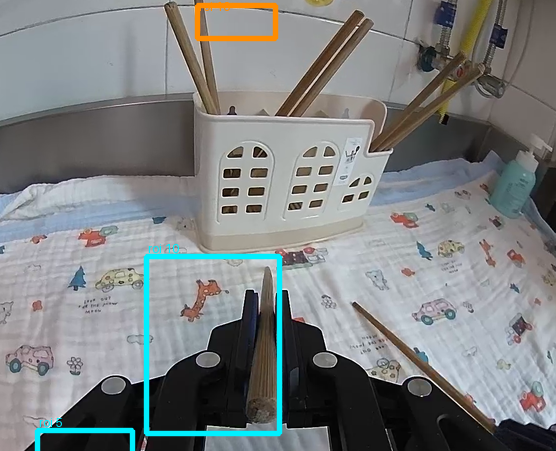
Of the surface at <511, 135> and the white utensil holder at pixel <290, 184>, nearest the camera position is the white utensil holder at pixel <290, 184>.
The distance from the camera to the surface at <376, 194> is 42.2 cm.
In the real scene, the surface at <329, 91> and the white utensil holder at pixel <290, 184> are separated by 20.6 cm, point to point.
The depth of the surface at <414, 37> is 36.8 cm.
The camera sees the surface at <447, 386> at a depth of 20.5 cm.
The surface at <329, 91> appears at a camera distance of 39.1 cm.
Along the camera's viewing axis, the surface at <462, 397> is 19.7 cm out.
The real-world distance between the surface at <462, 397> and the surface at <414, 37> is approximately 46.7 cm.
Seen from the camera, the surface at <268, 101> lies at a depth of 26.8 cm.
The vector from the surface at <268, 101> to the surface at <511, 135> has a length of 56.7 cm.
